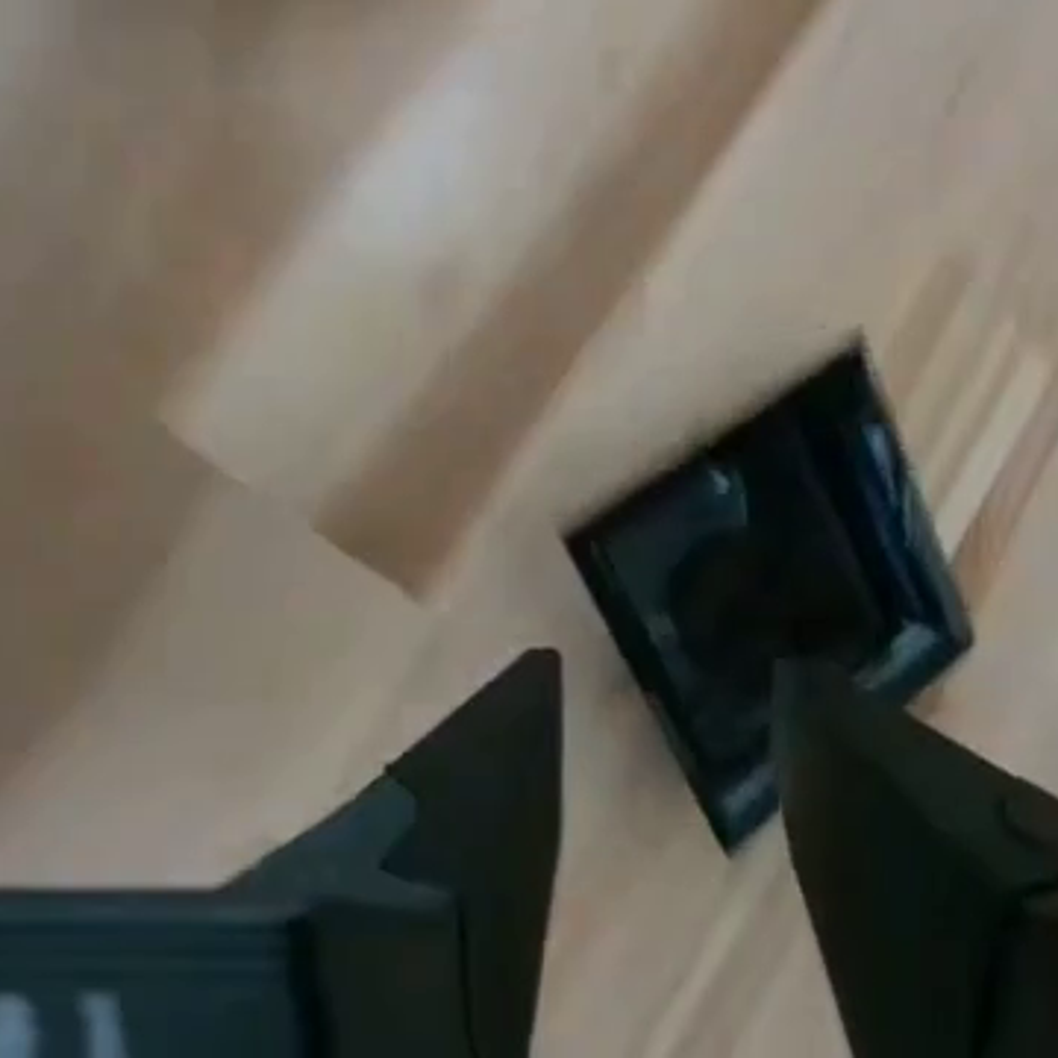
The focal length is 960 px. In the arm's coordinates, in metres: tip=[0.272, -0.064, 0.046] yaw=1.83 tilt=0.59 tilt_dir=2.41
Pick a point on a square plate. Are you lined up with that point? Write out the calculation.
Square plate: at (777, 598)
Going straight down, the gripper lands at: (513, 646)
Gap right in the image ≈ 0.044 m
Gap up in the image ≈ 0.006 m
Image right, in the arm's axes = (cos(yaw), sin(yaw)) = (cos(1.83), sin(1.83)) = (-0.256, 0.967)
Image up, in the arm's axes = (-sin(yaw), cos(yaw)) = (-0.967, -0.256)
Move = gap right × image right + gap up × image up = 0.044 × (-0.256, 0.967) + 0.006 × (-0.967, -0.256) = (-0.017, 0.041) m
New position = tip + move = (0.272, -0.064) + (-0.017, 0.041) = (0.255, -0.023) m
Length of the move = √((-0.017)² + 0.041²) = 0.044 m
Lined up (within 0.02 m)? 0.044 ≥ 0.02, so no
